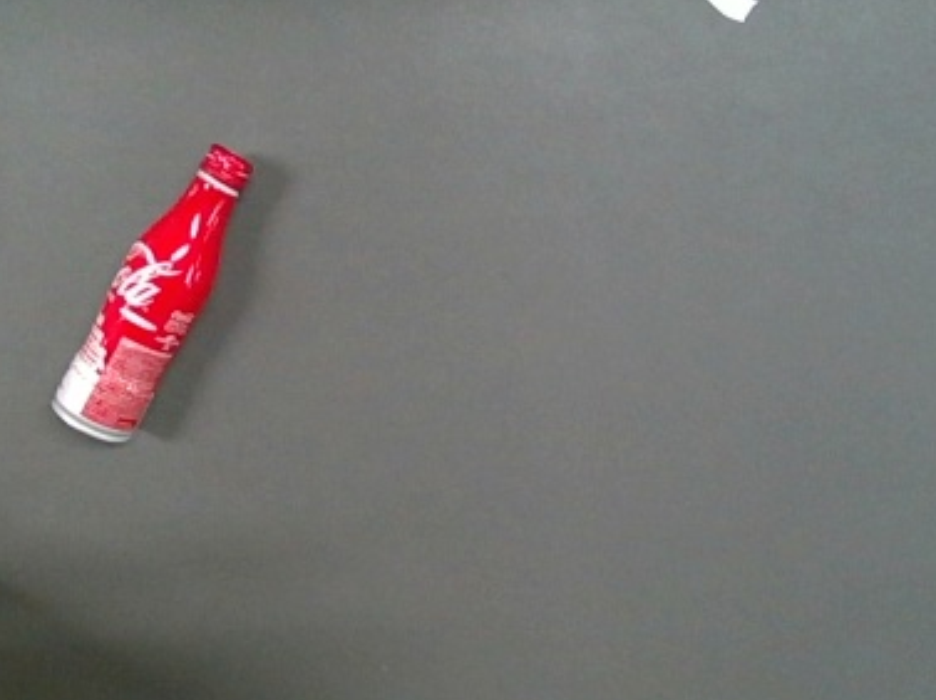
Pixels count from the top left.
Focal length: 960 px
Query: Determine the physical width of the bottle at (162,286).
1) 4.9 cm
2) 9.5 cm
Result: 1
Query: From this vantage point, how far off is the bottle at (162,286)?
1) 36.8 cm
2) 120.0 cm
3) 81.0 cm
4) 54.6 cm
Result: 4
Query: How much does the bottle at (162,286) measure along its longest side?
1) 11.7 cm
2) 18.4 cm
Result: 2
